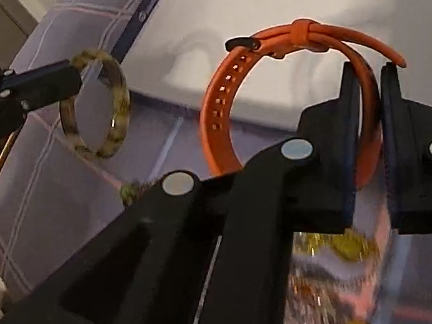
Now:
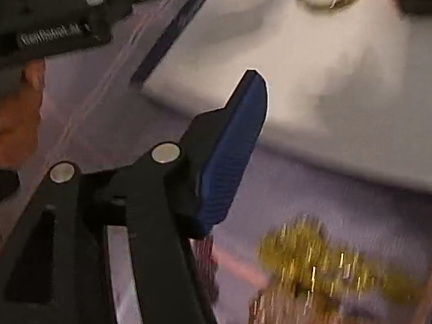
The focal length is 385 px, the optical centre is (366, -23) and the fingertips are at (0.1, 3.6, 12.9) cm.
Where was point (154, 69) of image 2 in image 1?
[120, 64]
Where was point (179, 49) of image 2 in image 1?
[143, 44]
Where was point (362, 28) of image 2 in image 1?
out of view
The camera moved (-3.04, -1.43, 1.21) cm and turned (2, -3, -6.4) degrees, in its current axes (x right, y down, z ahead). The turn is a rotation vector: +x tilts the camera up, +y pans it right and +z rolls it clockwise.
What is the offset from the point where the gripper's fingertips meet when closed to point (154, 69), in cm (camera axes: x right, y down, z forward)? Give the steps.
Match in image 1: (120, 64)
Lens distortion: too large to triangulate
Depth: about 27.4 cm
Right of the camera: about -17.4 cm
Down from the camera: about 7.5 cm
Offset = (right, down, depth) - fingertips = (-17.4, 7.5, 27.4) - (0.1, 3.6, 12.9) = (-17.5, 3.9, 14.5) cm
Between the fingers? no
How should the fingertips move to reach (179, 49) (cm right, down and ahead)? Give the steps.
Match in image 1: (143, 44)
Lens distortion: too large to triangulate
Depth: about 29.7 cm
Right of the camera: about -15.9 cm
Down from the camera: about 6.2 cm
Offset = (right, down, depth) - fingertips = (-15.9, 6.2, 29.7) - (0.1, 3.6, 12.9) = (-16.0, 2.6, 16.8) cm
Between the fingers? no
